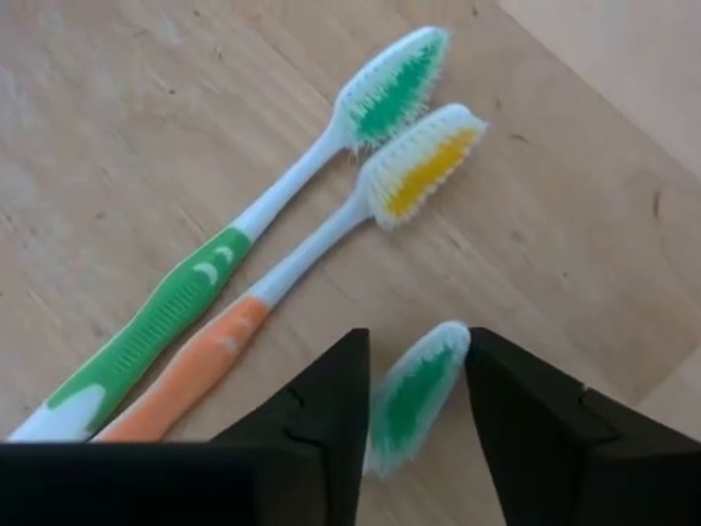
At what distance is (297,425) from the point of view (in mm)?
62

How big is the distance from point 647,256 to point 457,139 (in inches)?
1.91

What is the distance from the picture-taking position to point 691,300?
0.315ft

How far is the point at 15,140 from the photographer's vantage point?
130 millimetres

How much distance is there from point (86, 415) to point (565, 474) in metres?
0.103

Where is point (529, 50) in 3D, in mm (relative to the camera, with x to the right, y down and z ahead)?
(42, -49, 107)

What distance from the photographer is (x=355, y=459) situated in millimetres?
81

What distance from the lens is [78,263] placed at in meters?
0.123

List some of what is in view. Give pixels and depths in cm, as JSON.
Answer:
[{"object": "green toothbrush", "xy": [216, 269], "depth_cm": 11.1}]

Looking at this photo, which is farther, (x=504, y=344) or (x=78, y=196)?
(x=78, y=196)

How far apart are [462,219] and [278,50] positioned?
6.3 cm

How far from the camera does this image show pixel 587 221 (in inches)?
3.99

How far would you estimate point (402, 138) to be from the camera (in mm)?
99

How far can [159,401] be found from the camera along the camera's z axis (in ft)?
0.356

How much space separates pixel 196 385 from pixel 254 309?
0.022 meters

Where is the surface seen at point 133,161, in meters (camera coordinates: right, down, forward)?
(-0.055, -0.026, 0.123)
